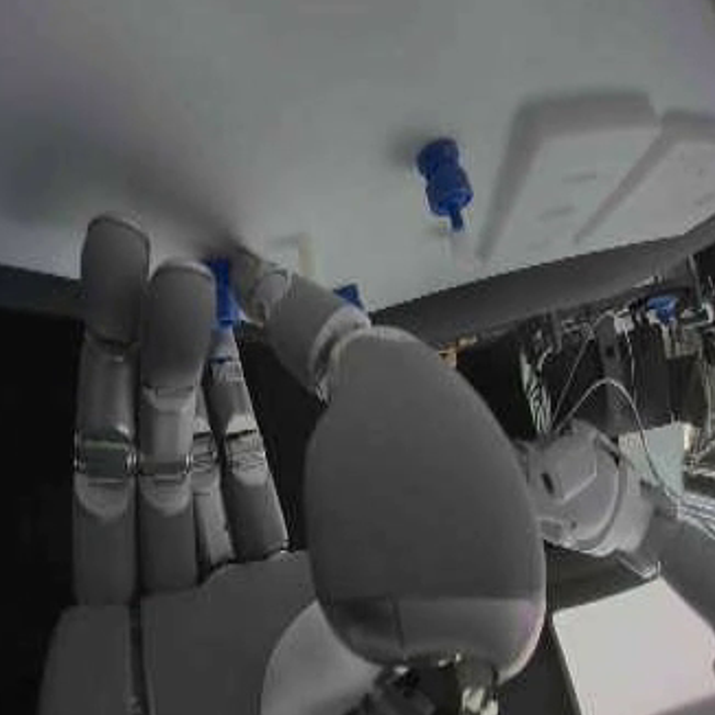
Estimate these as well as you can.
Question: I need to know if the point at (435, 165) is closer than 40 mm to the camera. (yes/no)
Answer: no

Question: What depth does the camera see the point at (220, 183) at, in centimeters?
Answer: 7.4 cm

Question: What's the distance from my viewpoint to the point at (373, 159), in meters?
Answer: 0.085 m

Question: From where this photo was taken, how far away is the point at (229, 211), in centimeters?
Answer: 8.7 cm

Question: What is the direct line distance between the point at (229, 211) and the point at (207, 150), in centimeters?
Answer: 2.6 cm

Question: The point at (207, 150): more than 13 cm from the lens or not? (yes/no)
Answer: no

